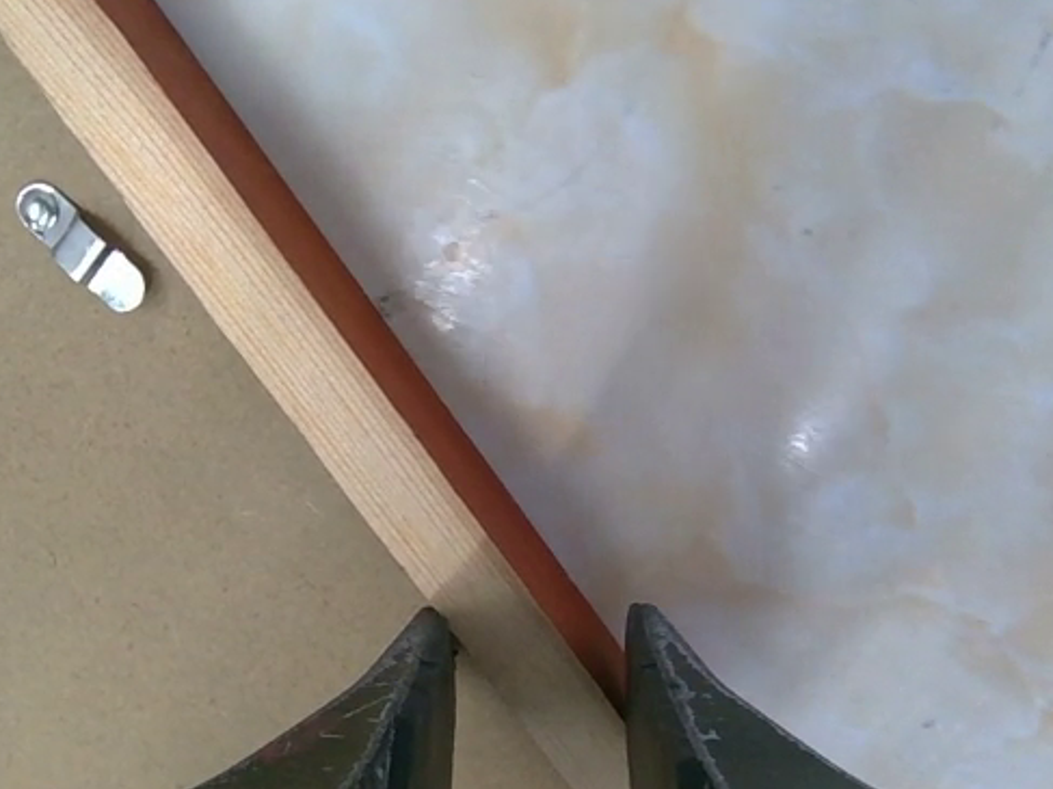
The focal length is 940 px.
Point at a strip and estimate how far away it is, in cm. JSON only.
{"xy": [83, 27], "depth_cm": 13.0}
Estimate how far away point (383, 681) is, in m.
0.10
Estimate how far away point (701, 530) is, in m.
0.15
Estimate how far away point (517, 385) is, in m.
0.15
